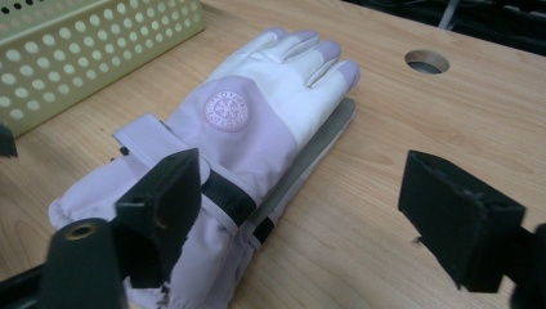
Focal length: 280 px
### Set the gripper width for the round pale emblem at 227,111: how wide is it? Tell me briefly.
About 0.027 m.

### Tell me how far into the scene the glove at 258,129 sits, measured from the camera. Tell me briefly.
0.182 m.

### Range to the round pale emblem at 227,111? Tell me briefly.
About 0.176 m from the camera.

